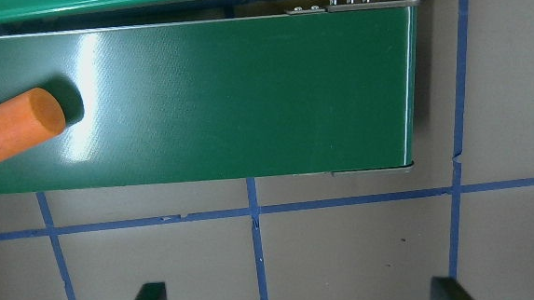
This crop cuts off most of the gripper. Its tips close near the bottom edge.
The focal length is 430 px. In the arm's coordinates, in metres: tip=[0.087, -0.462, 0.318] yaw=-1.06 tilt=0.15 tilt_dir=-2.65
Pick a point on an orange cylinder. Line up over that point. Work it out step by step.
Orange cylinder: at (31, 118)
Going straight down, the gripper lands at: (277, 125)
Gap right in the picture: about -0.215 m
Gap up in the picture: about 0.019 m
Picture right, in the arm's axes = (cos(yaw), sin(yaw)) = (cos(-1.06), sin(-1.06)) = (0.489, -0.872)
Picture up, in the arm's axes = (-sin(yaw), cos(yaw)) = (0.872, 0.489)
Move = gap right * picture right + gap up * picture up = -0.215 * (0.489, -0.872) + 0.019 * (0.872, 0.489) = (-0.089, 0.197) m
New position = tip + move = (0.087, -0.462) + (-0.089, 0.197) = (-0.002, -0.265) m
Length of the move = sqrt((-0.089)^2 + 0.197^2) = 0.216 m
Already lined up (within 0.02 m)? 0.216 >= 0.02, so no
